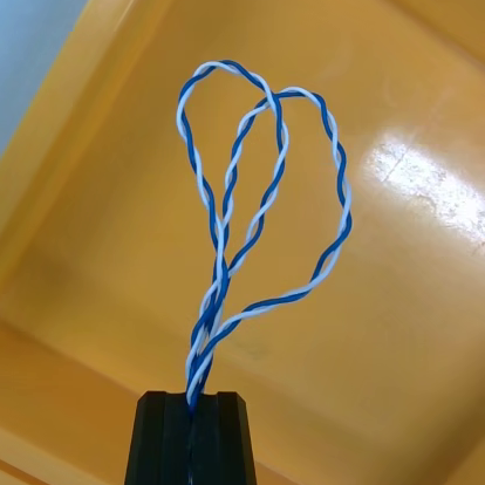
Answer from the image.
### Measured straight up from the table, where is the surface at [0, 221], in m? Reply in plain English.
Relative to the table, the height of the surface at [0, 221] is 0.066 metres.

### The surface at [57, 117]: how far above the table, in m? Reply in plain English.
Relative to the table, the height of the surface at [57, 117] is 0.066 metres.

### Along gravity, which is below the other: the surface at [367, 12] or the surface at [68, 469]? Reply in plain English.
Of the surface at [367, 12] and the surface at [68, 469], the surface at [367, 12] is lower.

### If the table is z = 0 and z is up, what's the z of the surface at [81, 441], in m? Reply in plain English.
The surface at [81, 441] is 0.047 metres above the table.

